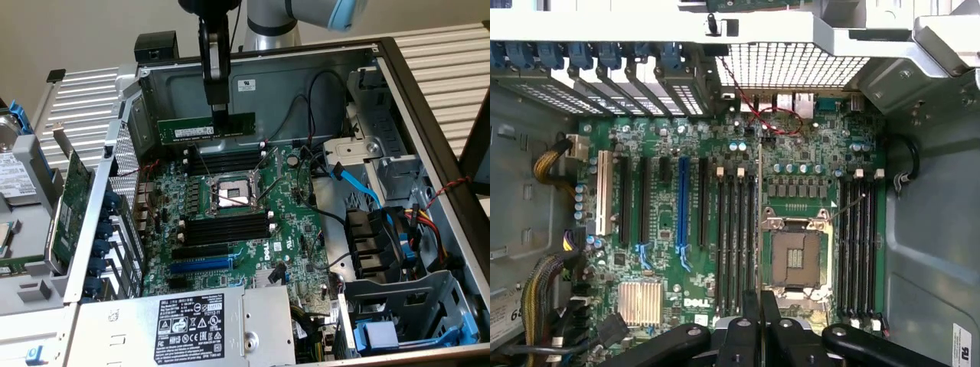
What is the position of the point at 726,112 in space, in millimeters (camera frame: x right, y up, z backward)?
(-9, 79, -316)

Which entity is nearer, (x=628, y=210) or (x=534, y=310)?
(x=534, y=310)

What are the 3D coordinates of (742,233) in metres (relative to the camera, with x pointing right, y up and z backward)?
(0.008, -0.048, -0.311)

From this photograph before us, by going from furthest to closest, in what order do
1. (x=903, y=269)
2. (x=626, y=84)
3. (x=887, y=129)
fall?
(x=887, y=129), (x=903, y=269), (x=626, y=84)

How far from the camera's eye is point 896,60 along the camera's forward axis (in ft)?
0.632

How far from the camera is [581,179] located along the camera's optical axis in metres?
0.319

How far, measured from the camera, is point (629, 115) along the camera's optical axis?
0.317 metres

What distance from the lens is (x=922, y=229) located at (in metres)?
0.252

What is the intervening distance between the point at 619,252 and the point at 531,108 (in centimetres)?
15.9

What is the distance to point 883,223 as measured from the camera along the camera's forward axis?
30.7 cm

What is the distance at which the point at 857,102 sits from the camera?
0.935 ft

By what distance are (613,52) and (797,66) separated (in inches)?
5.17

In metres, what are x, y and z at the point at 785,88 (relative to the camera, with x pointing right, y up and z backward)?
(0.048, 0.091, -0.278)

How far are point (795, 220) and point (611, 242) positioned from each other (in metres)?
0.195

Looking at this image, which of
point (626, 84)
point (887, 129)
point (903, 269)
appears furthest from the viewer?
point (887, 129)

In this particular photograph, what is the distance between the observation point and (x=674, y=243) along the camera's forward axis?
315 mm

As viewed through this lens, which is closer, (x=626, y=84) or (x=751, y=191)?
(x=626, y=84)

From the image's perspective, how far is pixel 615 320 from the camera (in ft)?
0.877

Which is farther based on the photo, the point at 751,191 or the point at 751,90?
the point at 751,191

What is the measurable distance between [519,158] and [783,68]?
22.7 cm

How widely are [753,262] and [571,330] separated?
19.6cm

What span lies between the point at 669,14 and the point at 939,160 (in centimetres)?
21.6

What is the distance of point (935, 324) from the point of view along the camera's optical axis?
8.83 inches
